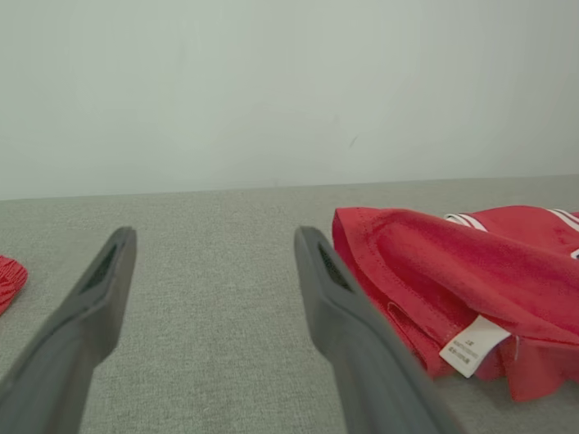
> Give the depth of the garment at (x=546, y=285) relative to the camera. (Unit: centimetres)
Approx. 25.3 centimetres.
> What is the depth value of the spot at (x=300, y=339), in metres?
Approx. 0.258 metres.
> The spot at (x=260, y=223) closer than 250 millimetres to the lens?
Nope.
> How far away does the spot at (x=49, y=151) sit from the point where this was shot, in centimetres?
Approx. 51.6 centimetres.
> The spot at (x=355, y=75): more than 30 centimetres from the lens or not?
Yep.
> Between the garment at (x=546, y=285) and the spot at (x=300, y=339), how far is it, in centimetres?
Approx. 14.1 centimetres.
